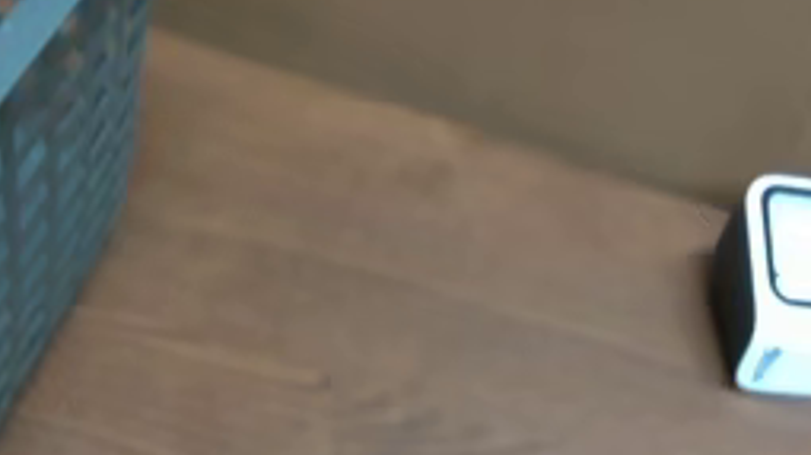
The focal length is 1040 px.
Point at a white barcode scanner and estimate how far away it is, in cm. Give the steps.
Position in the image: (796, 310)
Edges: (798, 176), (798, 396)
Size in pixels = 396 - 176 = 220 px
Physical size: about 14.2 cm
Distance from the camera = focal length * physical size / size in pixels = 1040 * 14.2 / 220 = 67.1 cm
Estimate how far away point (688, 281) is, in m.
0.723
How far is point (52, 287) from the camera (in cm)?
49.4
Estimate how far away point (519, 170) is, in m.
0.758
